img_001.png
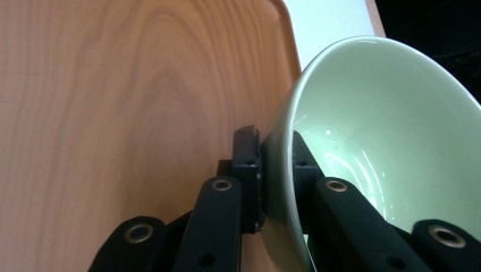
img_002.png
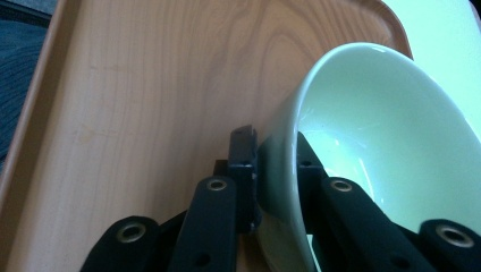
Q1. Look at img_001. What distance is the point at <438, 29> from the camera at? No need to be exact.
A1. 126 centimetres.

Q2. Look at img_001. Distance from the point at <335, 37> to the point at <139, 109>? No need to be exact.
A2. 30 centimetres.

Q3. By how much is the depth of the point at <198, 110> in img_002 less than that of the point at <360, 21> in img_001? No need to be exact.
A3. 29 centimetres.

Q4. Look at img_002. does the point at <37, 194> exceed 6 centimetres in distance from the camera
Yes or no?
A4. Yes.

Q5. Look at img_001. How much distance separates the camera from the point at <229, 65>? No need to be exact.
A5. 22 centimetres.

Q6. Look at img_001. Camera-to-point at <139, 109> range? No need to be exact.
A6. 17 centimetres.

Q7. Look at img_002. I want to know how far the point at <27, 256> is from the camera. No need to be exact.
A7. 9 centimetres.

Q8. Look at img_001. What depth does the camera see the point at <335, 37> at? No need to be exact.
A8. 35 centimetres.

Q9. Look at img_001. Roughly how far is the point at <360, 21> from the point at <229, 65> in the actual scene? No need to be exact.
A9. 32 centimetres.

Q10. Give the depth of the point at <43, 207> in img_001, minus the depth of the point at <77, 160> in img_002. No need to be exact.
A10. 2 centimetres.

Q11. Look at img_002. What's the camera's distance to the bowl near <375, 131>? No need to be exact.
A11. 15 centimetres.

